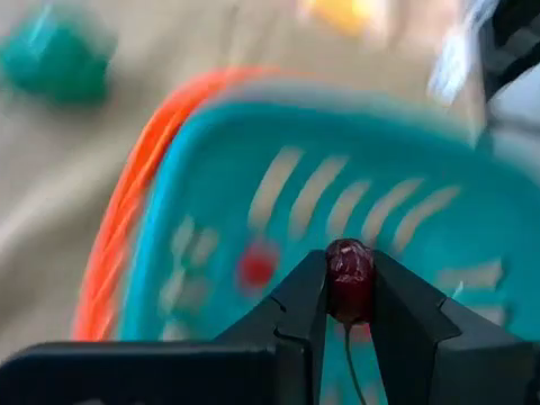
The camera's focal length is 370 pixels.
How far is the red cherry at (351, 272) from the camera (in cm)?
9.6
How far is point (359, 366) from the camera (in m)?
0.227
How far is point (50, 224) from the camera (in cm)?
18.4
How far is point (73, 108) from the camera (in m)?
0.207
